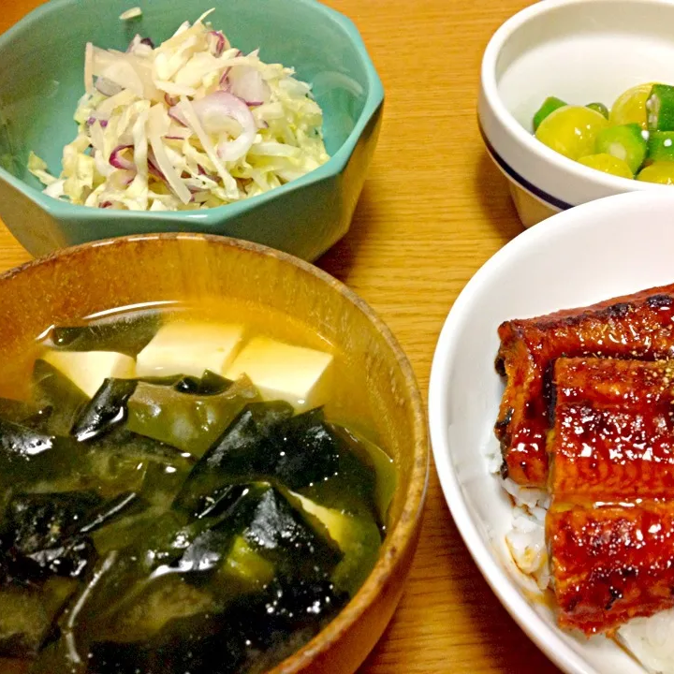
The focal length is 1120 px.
- the pickled yellow tomato at [571, 130] depth: 14.0 in
- farther item, the spot at pixel [296, 457] vs the shredded cabbage at [184, 126]: the shredded cabbage at [184, 126]
- nearer to lens (the spot at pixel [277, 82] / the tofu cube at [189, 349]): the tofu cube at [189, 349]
- Distance (the spot at pixel [115, 529], the pickled yellow tomato at [571, 130]): 7.5 in
- camera-to-spot at pixel [14, 104] distance: 13.8 in
- the spot at pixel [115, 529] depth value: 10.2 in
